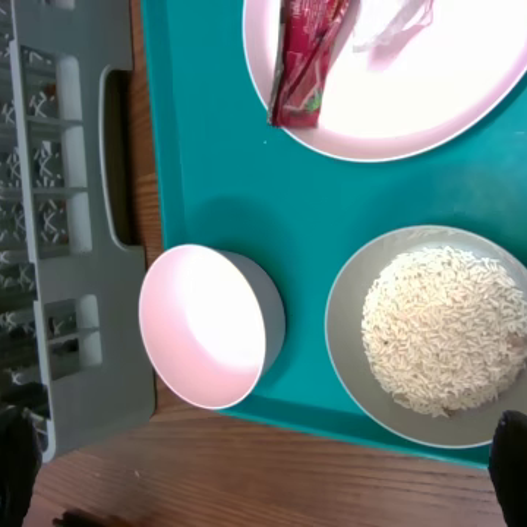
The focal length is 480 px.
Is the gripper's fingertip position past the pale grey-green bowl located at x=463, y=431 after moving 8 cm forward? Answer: no
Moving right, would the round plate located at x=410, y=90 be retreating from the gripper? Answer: yes
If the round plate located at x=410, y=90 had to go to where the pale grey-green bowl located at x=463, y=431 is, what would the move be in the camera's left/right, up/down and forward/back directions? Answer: 2.5 cm to the right, 19.5 cm down, 1.6 cm back
